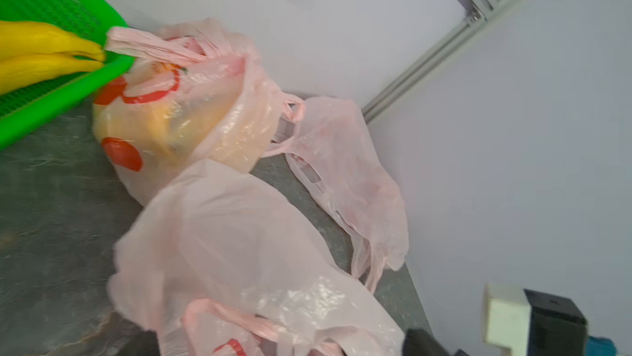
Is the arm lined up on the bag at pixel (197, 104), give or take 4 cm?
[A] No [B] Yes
[A] No
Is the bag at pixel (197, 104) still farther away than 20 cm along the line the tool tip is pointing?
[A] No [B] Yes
[B] Yes
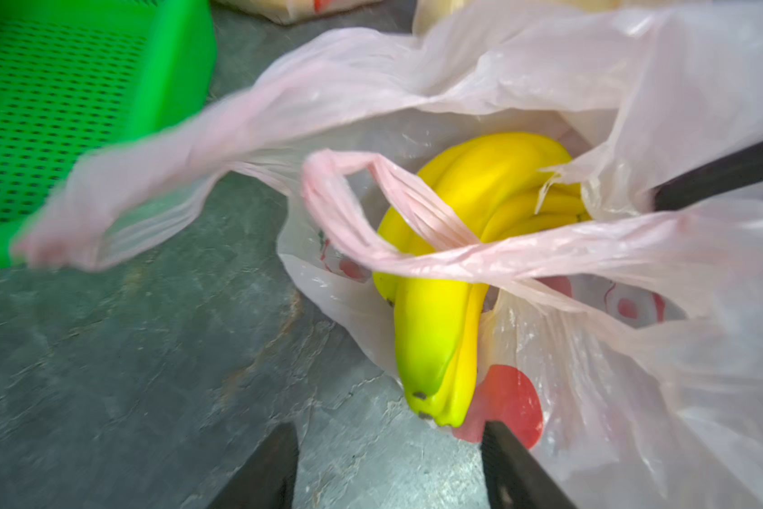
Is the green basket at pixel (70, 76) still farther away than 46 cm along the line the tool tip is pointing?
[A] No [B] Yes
[A] No
